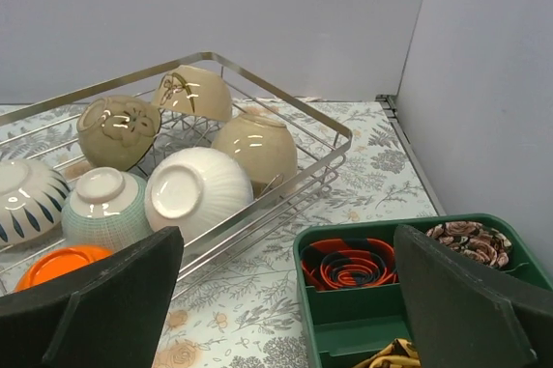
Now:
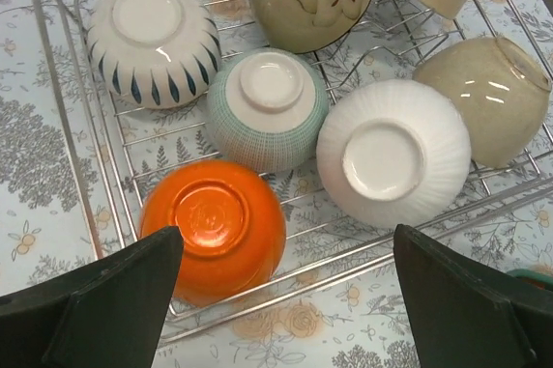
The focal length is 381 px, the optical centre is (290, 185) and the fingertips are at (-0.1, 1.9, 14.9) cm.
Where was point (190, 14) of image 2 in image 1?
[36, 168]
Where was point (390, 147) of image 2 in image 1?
[178, 181]
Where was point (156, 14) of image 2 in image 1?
[8, 175]
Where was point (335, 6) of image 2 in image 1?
[134, 131]
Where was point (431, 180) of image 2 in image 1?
[211, 189]
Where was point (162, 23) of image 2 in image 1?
[14, 178]
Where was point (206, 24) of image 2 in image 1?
[51, 173]
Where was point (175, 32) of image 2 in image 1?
[24, 179]
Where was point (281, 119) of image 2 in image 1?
[113, 204]
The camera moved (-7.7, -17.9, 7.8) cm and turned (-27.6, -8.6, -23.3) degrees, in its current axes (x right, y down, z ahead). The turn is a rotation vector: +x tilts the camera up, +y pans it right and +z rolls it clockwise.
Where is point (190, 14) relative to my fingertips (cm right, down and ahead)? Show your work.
Same point in image 1: (36, 168)
Lens distortion: small
Without the rotation = (36, 168) rotated by (27.6, 8.6, 23.3) degrees = (137, -129)
Shift in y = -129 - 14 = -143 px
Pixels from centre = -129 - 185 = -314 px
Depth = (focal length * move down - pixels from centre * move ahead) / shift = (381 * (-17.9) - (-314) * 7.8) / (-143) = (-6819.9 - (-2449.2)) / (-143) = -4370.7 / (-143) = 30.6 cm
Right of the camera ≈ -8.1 cm
Down from the camera ≈ -13.9 cm
From the fingertips = (right, down, depth) - fingertips = (-8.1, -13.9, 30.6) - (-0.1, 1.9, 14.9) = (-8.0, -15.8, 15.7) cm
Would closing now pinch that exact spot? no
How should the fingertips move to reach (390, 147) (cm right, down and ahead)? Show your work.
Same point in image 1: (178, 181)
Lens distortion: small
Without the rotation = (178, 181) rotated by (27.6, 8.6, 23.3) degrees = (277, -51)
Shift in y = -51 - 147 = -198 px
Pixels from centre = -51 - 185 = -236 px
Depth = (focal length * move down - pixels from centre * move ahead) / shift = (381 * (-17.9) - (-236) * 7.8) / (-198) = (-6819.9 - (-1840.8)) / (-198) = -4979.1 / (-198) = 25.1 cm
Right of the camera = (x - centre x) * depth / focal length = (390 - 290) * 25.1 / 381 = 6.6 cm
Down from the camera = (y - centre y) * depth / focal length = (147 - 185) * 25.1 / 381 = -2.5 cm
From the fingertips = (right, down, depth) - fingertips = (6.6, -2.5, 25.1) - (-0.1, 1.9, 14.9) = (6.7, -4.4, 10.2) cm
Would closing now pinch that exact spot? no
